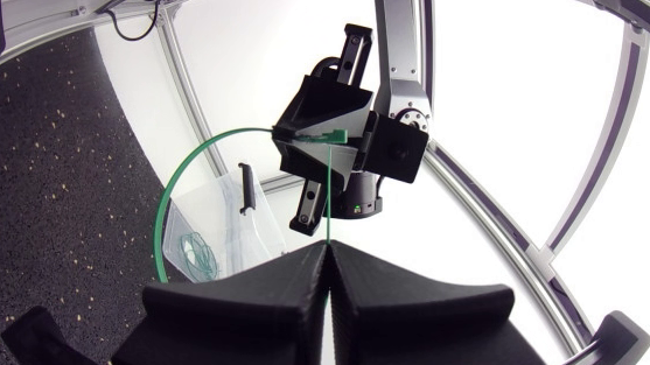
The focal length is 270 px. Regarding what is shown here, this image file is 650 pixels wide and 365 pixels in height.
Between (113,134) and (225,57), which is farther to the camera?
(225,57)

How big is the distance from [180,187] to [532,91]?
86.0cm

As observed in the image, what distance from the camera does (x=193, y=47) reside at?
0.617 m

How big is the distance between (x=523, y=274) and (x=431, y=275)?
0.897ft

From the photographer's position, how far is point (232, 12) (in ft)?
1.941

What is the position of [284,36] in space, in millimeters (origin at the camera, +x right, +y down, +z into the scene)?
(-120, -421, 680)

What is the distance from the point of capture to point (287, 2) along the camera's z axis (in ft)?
2.028

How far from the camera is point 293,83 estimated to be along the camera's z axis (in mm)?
779

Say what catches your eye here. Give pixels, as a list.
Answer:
- transparent bin (221, 191)
- cable tie (329, 195)

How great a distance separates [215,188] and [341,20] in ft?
1.974

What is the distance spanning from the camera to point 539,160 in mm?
493

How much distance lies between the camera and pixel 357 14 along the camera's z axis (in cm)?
68.6

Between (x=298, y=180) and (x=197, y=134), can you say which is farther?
(x=298, y=180)

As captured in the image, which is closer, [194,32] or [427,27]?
[194,32]

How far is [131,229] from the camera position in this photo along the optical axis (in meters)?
0.301

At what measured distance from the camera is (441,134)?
0.897 meters

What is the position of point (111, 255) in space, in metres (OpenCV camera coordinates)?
(-0.263, 0.092, 0.239)

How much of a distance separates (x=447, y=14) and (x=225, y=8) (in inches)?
26.13
